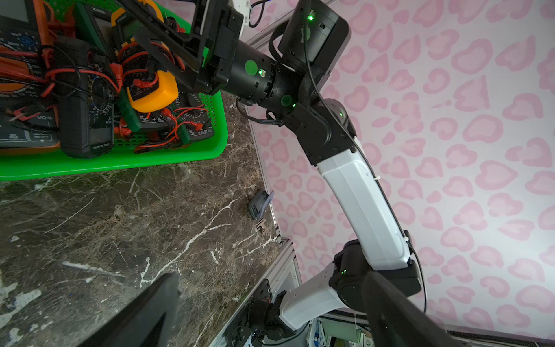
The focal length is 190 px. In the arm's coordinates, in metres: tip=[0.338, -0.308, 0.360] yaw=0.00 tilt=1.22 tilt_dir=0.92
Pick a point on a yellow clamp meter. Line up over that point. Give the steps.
Yellow clamp meter: at (153, 92)
Spot straight below the gripper: (53, 266)
Error right in the picture ≈ 0.003 m
Error up in the picture ≈ 0.202 m
Picture right, in the arm's axes = (cos(yaw), sin(yaw)) = (cos(0.00), sin(0.00)) = (1.000, 0.000)
Picture up, in the arm's axes = (-sin(yaw), cos(yaw)) = (0.000, 1.000)
Move = error right × picture right + error up × picture up = 0.003 × (1.000, 0.000) + 0.202 × (0.000, 1.000) = (0.003, 0.202) m
Target = tip + move = (0.338, -0.308) + (0.003, 0.202) = (0.341, -0.106) m
Distance to move = √(0.003² + 0.202²) = 0.202 m
Lined up to begin with (within 0.02 m)? 0.202 ≥ 0.02, so no
